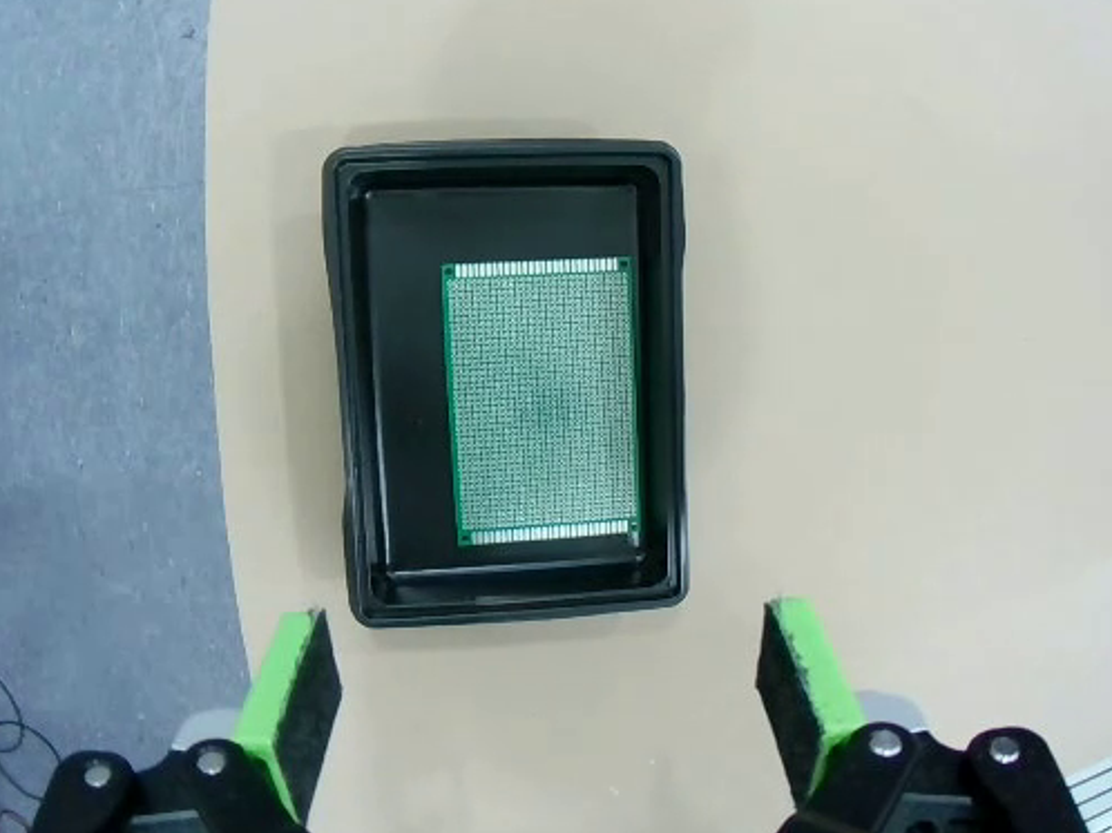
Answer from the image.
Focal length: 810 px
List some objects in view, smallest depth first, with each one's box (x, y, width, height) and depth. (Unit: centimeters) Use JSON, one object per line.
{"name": "black plastic object", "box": [324, 141, 364, 487], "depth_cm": 32.3}
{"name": "green perforated circuit board", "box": [442, 257, 199, 288], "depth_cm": 33.6}

